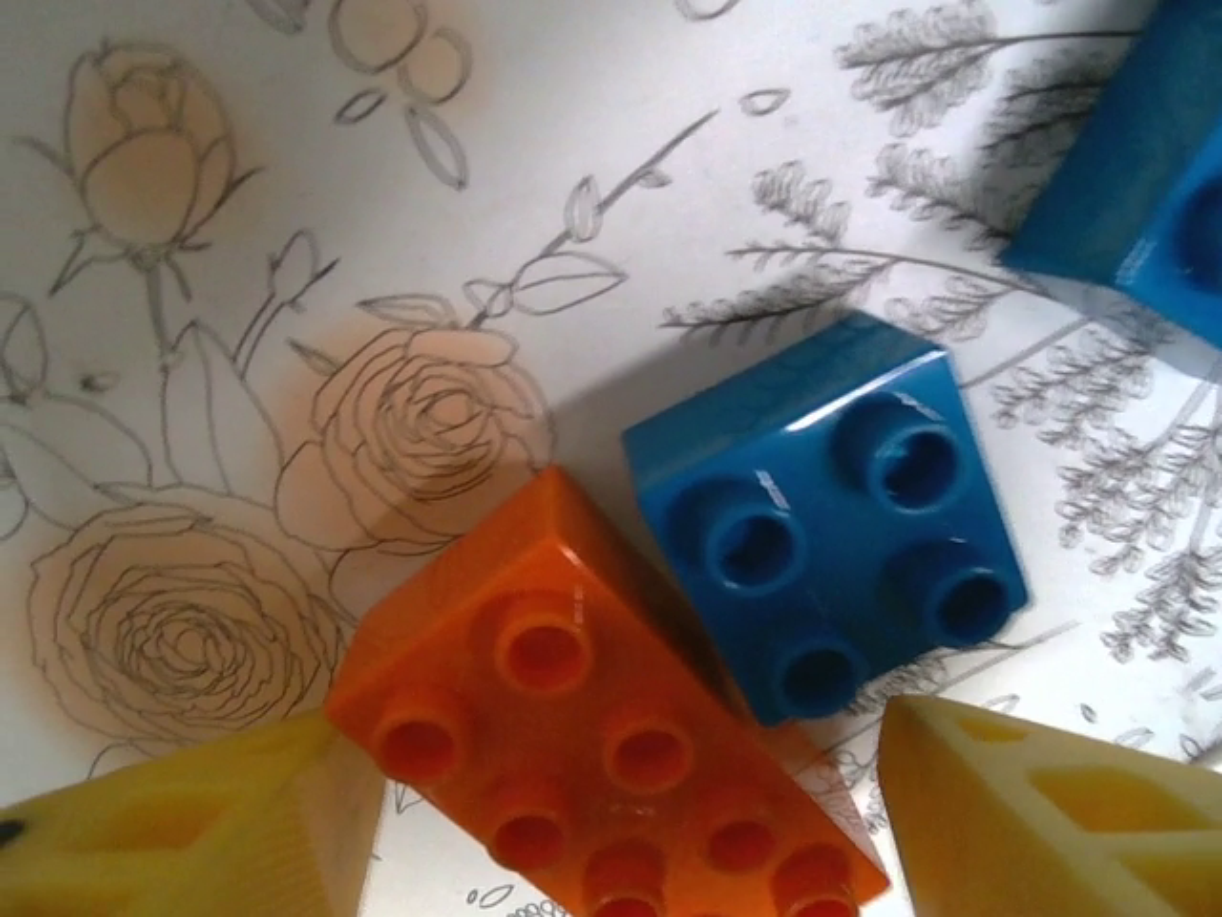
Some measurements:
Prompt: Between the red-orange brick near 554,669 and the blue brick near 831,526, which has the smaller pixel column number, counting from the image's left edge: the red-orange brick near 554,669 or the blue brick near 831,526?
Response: the red-orange brick

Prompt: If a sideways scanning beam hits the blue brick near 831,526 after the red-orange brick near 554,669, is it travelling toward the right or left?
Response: right

